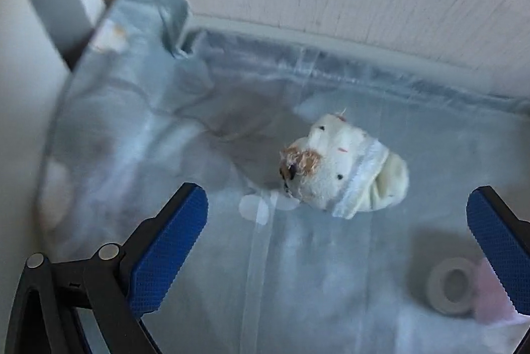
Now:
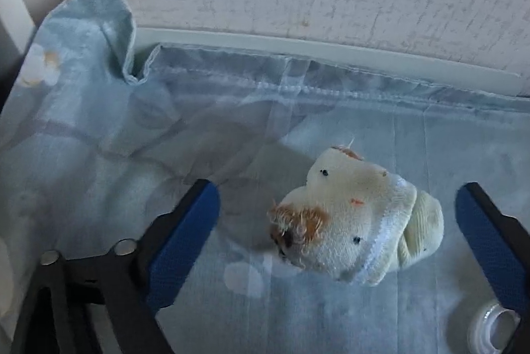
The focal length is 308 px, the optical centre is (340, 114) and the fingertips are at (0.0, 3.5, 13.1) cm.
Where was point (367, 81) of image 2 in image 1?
[362, 70]
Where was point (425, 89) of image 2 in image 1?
[407, 80]
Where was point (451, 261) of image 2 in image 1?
[417, 217]
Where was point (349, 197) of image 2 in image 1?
[338, 146]
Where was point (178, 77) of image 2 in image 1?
[215, 56]
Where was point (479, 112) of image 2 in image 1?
[454, 104]
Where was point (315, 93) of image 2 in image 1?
[321, 76]
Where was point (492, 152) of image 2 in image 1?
[461, 139]
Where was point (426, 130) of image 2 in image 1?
[407, 114]
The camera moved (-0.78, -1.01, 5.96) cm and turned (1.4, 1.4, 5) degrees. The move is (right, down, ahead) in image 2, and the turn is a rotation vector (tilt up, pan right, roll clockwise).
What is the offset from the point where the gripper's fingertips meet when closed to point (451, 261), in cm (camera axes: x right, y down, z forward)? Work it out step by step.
In image 1: (417, 217)
Lens distortion: too large to triangulate
Depth: about 16.6 cm
Right of the camera: about 6.9 cm
Down from the camera: about 9.1 cm
From the fingertips = (right, down, depth) - fingertips = (6.9, 9.1, 16.6) - (0.0, 3.5, 13.1) = (6.9, 5.6, 3.5) cm
Would closing now pinch that exact spot? no
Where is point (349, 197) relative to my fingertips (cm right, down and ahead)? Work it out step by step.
In image 1: (338, 146)
Lens distortion: small
Corrected for the turn = (338, 146) rotated by (-1.4, -1.4, -5) degrees = (334, 154)
Parallax in y = 154 - 197 = -43 px
Pixels from centre = 154 - 114 = 40 px
Depth = (focal length * move down - pixels from centre * move ahead) / parallax = (308 * (-1.01) - 40 * 5.96) / (-43) = (-311.08 - 238.4) / (-43) = -549.48 / (-43) = 12.8 cm
Right of the camera = (x - centre x) * depth / focal length = (349 - 340) * 12.8 / 308 = 0.4 cm
Down from the camera = (y - centre y) * depth / focal length = (197 - 114) * 12.8 / 308 = 3.4 cm
From the fingertips = (right, down, depth) - fingertips = (0.4, 3.4, 12.8) - (0.0, 3.5, 13.1) = (0.4, -0.1, -0.3) cm
Would closing now pinch that exact spot? yes
